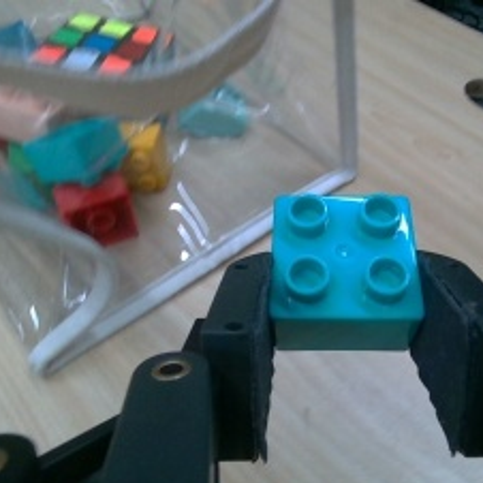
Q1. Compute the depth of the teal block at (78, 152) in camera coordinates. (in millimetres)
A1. roughly 208mm

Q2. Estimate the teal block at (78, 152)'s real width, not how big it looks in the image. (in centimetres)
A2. roughly 2.8cm

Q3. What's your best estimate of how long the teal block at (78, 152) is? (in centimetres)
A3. roughly 4.2cm

